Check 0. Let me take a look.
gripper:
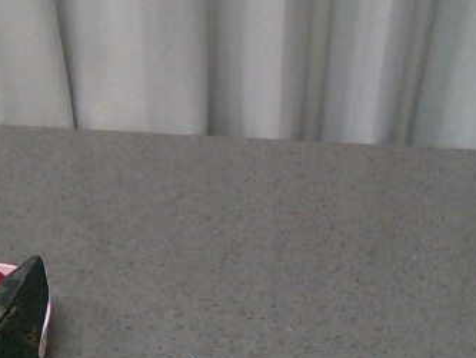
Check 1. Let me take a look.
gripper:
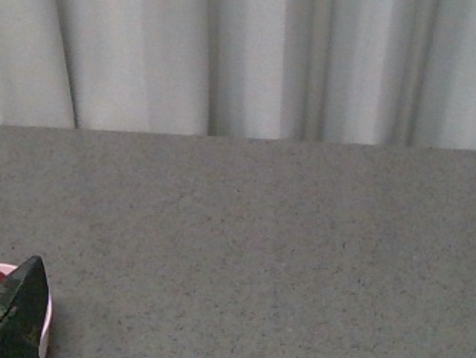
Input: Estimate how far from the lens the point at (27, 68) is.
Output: around 68.7 cm
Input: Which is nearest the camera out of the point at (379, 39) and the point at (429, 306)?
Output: the point at (429, 306)
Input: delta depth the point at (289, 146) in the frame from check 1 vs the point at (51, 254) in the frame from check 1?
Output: around 18.0 cm
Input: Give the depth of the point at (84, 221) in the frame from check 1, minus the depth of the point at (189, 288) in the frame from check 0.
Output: 7.7 cm
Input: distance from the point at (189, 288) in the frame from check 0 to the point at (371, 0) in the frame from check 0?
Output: around 38.4 cm
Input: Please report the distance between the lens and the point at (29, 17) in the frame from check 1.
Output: around 64.5 cm
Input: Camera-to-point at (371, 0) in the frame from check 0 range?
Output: around 64.6 cm
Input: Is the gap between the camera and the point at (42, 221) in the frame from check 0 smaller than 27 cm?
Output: no
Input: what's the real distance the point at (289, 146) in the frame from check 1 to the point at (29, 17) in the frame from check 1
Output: around 35.0 cm
